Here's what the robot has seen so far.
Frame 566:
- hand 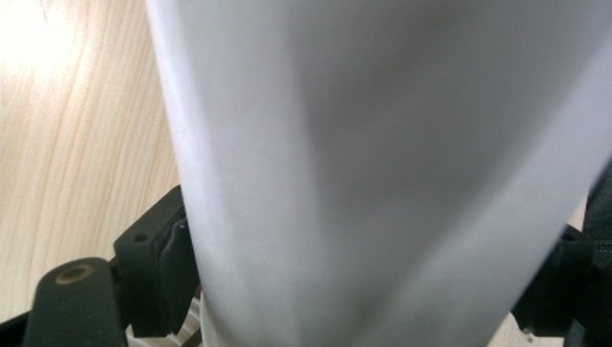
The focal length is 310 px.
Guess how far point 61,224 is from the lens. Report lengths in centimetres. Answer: 23.1 centimeters.
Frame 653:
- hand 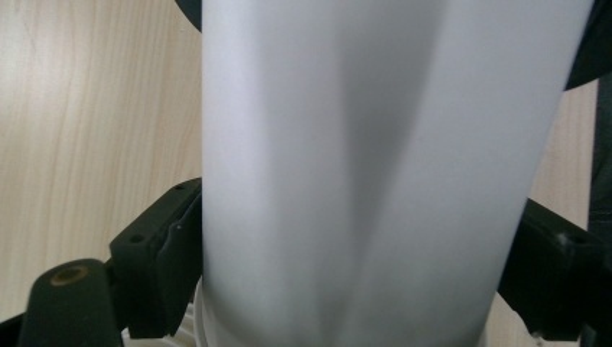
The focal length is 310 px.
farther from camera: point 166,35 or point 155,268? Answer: Point 166,35.
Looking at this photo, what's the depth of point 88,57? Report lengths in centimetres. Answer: 23.9 centimeters.
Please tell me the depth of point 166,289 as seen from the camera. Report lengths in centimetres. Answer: 6.8 centimeters.
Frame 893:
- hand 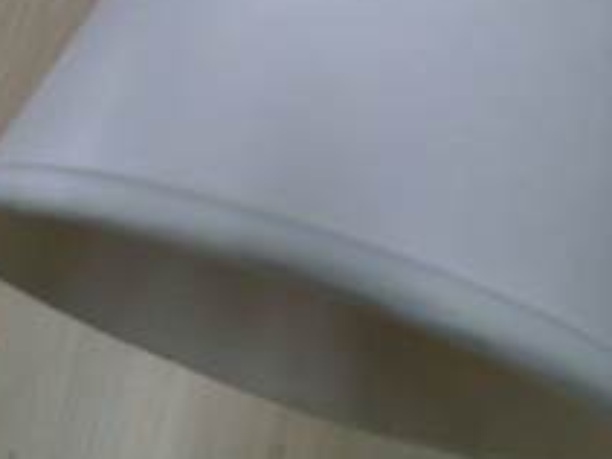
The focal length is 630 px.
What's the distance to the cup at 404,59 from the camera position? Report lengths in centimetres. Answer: 5.6 centimeters.
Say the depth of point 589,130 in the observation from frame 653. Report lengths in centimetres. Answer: 19.3 centimeters.
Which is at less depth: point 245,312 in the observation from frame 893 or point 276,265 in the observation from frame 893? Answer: Point 276,265 in the observation from frame 893.
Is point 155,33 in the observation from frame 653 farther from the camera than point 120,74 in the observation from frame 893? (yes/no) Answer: Yes.
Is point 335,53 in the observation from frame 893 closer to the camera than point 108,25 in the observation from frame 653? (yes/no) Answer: Yes.
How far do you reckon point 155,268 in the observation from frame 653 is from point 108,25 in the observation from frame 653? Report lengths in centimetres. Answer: 25.1 centimeters.
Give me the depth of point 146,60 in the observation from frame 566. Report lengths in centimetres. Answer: 23.2 centimeters.
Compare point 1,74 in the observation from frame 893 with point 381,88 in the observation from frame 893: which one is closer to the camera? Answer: Point 381,88 in the observation from frame 893.
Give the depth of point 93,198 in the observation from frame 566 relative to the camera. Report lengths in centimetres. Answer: 22.9 centimeters.
